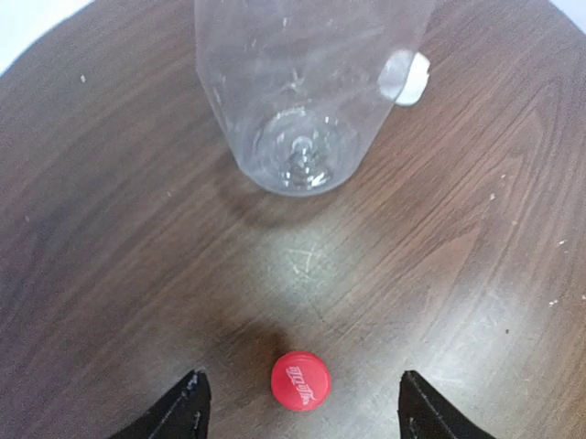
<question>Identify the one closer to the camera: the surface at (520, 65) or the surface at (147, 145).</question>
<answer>surface at (147, 145)</answer>
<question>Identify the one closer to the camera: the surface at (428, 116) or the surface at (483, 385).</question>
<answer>surface at (483, 385)</answer>
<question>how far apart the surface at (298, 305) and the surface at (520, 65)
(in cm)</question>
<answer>31.0</answer>
